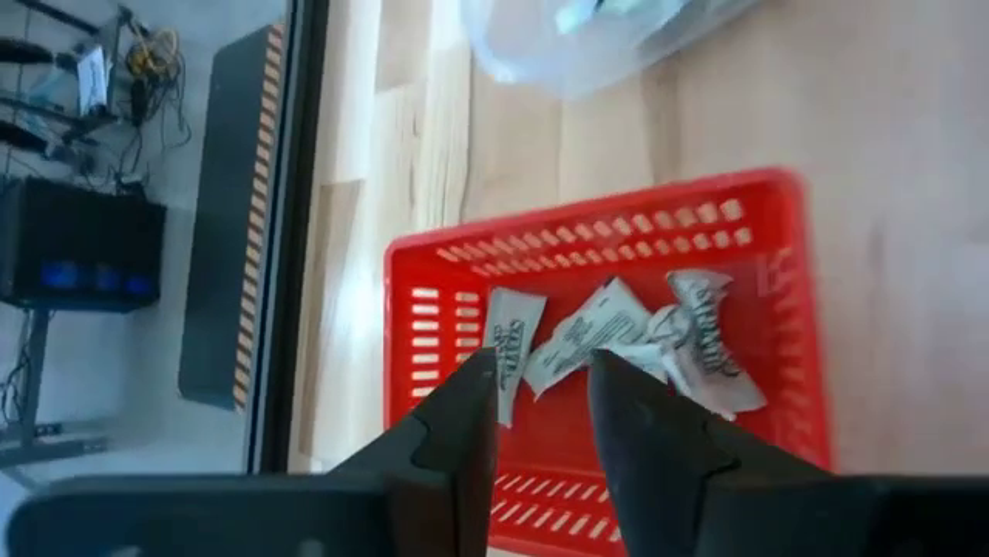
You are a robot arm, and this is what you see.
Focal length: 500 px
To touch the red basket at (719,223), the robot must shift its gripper 2.4 inches right, 0.7 inches up and 2.5 inches forward.
